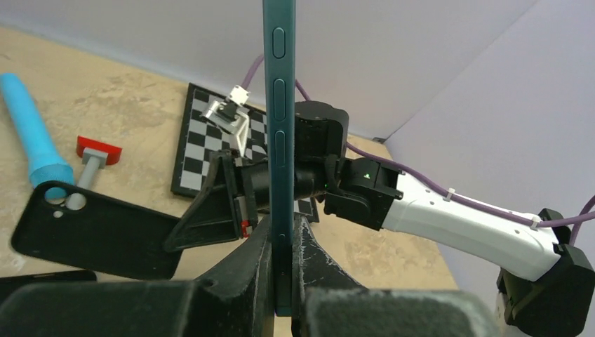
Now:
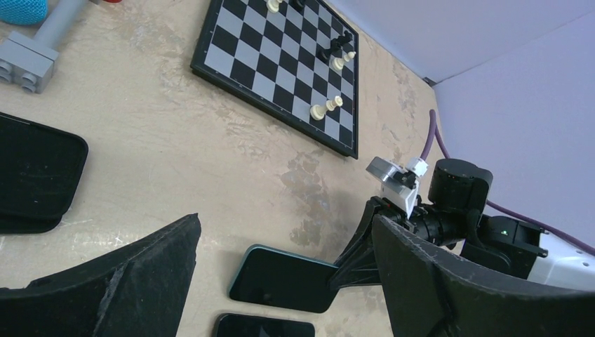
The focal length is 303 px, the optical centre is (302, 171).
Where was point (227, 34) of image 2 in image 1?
[194, 160]
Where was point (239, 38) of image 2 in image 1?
[203, 160]
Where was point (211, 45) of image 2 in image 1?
[183, 171]
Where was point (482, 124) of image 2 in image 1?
[430, 162]
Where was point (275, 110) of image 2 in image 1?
hidden
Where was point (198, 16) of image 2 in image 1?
[171, 154]
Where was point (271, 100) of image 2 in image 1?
hidden
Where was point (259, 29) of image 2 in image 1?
[218, 148]
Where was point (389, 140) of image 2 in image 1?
hidden
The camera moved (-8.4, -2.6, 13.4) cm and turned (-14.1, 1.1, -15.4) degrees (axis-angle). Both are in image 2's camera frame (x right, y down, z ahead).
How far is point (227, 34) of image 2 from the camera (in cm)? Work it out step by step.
Same point in image 1: (194, 160)
Lens distortion: small
Corrected for the turn = (194, 160) rotated by (14.1, -1.1, 15.4) degrees = (199, 52)
Shift in x = 199 - 227 = -28 px
Pixels from centre = 199 - 302 = -103 px
Depth = (focal length * move right - pixels from centre * move ahead) / shift = (303 * (-8.4) - (-103) * 13.4) / (-28) = (-2545.2 - (-1380.2)) / (-28) = -1165 / (-28) = 41.6 cm
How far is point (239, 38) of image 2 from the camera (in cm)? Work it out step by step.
Same point in image 1: (203, 160)
Lens distortion: small
Corrected for the turn = (203, 160) rotated by (14.1, -1.1, 15.4) degrees = (208, 55)
Shift in x = 208 - 239 = -31 px
Pixels from centre = 208 - 302 = -94 px
Depth = (focal length * move right - pixels from centre * move ahead) / shift = (303 * (-8.4) - (-94) * 13.4) / (-31) = (-2545.2 - (-1259.6)) / (-31) = -1285.6 / (-31) = 41.5 cm
